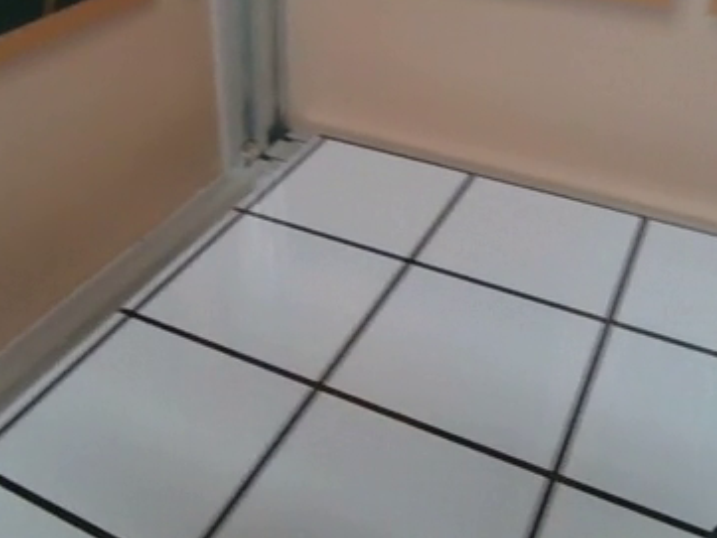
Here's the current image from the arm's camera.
In camera coordinates, the spot at (229, 181) has a depth of 0.484 meters.
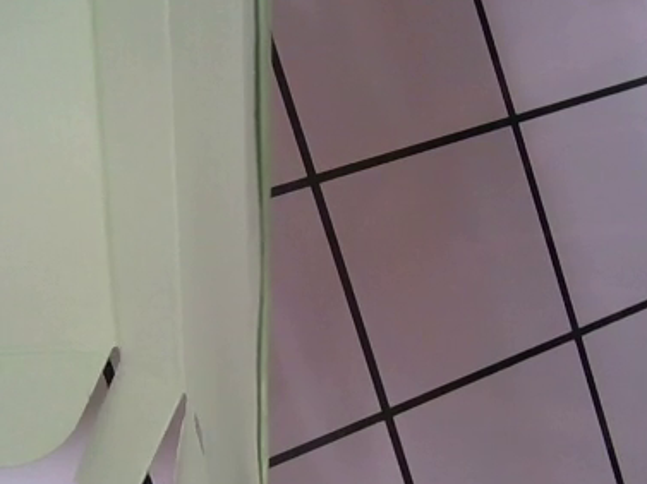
In camera coordinates, the spot at (366, 277) has a depth of 0.281 meters.
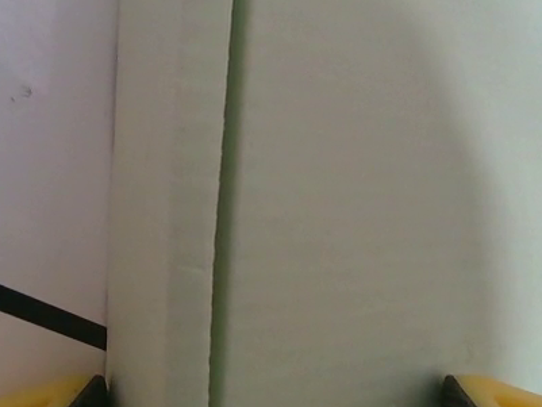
In camera coordinates, the spot at (389, 3) has a depth of 0.074 meters.
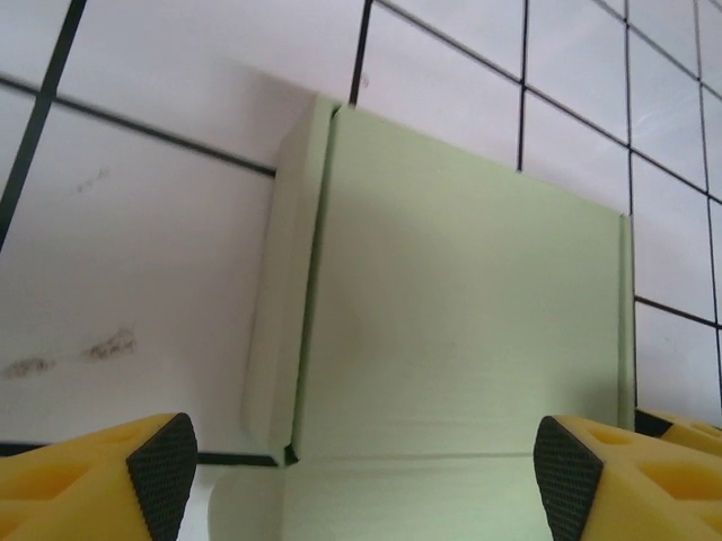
In camera coordinates, the spot at (121, 325) has a depth of 0.134 meters.
